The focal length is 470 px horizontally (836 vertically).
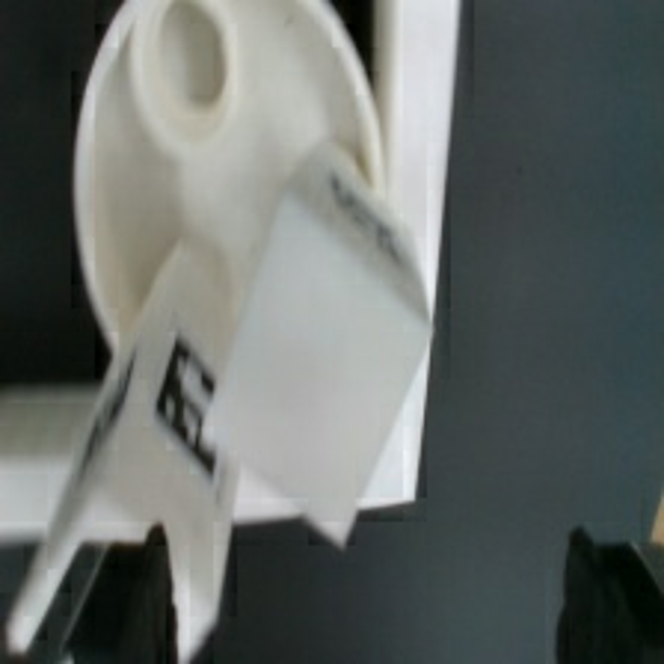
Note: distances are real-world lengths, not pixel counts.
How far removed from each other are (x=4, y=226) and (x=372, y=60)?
14.3 cm

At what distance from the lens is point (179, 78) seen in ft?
0.536

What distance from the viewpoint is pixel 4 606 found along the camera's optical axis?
22.4cm

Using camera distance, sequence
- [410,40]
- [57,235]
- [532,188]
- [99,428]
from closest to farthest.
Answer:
[99,428], [410,40], [57,235], [532,188]

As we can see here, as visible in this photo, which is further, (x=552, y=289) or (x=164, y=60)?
(x=552, y=289)

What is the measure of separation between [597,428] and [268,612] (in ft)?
0.588

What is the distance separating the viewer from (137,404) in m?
0.122

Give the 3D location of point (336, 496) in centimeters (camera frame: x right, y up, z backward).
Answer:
(0.0, -2.1, -10.3)

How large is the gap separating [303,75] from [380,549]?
143 mm

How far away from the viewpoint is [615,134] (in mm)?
204

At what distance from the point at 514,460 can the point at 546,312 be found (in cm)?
4.8

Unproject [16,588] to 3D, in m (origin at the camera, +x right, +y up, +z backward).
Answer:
(-0.152, -0.070, -0.222)

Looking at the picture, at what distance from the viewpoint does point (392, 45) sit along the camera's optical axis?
0.155 metres

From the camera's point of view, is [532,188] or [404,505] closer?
[532,188]

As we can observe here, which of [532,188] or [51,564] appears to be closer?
[51,564]

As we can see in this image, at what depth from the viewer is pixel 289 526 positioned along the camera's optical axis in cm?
23.3

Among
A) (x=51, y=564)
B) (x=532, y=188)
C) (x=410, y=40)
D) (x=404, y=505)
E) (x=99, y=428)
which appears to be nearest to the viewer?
(x=51, y=564)

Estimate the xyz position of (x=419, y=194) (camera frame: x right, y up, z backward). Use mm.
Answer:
(29, 26, -166)

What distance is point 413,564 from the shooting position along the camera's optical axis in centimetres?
25.0

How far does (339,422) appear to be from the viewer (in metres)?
0.099

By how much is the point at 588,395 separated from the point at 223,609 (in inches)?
7.68

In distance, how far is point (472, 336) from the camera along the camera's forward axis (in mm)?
219

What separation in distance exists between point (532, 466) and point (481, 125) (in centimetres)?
10.9
